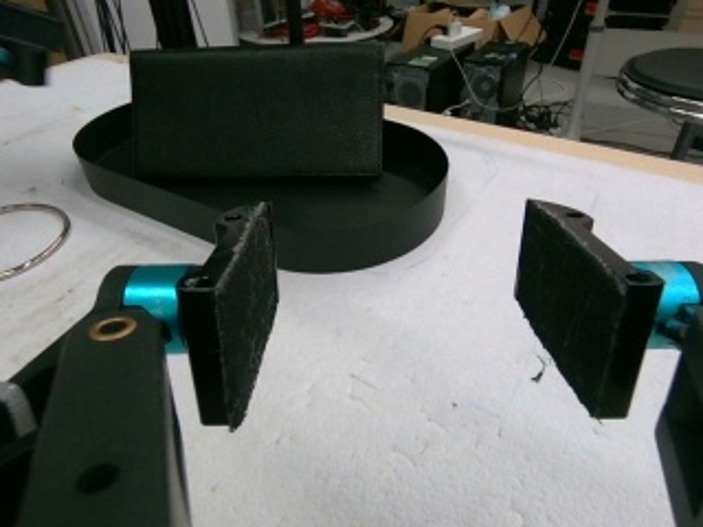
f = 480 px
**Question:** Which is the more distant of the spot at pixel x=231, y=407 and the spot at pixel x=264, y=51?
**Answer:** The spot at pixel x=264, y=51.

**Question:** How far from the camera would you say the spot at pixel x=104, y=102 is (inches)?
**Answer:** 20.3 in.

**Question:** Could you check if the spot at pixel x=271, y=422 is closer to the camera than 13 in?
**Answer:** Yes.

**Question:** What's the as-the-crow-flies distance from the spot at pixel x=104, y=102 to the spot at pixel x=231, y=407 (inches)?
**Answer:** 21.0 in.

**Question:** Which lies at a shorter distance from the camera: the spot at pixel x=543, y=363 or the spot at pixel x=631, y=244?
**Answer:** The spot at pixel x=543, y=363.

**Question:** Can you tell how far the spot at pixel x=139, y=398 is from the camera (inches)?
**Answer:** 2.4 in.

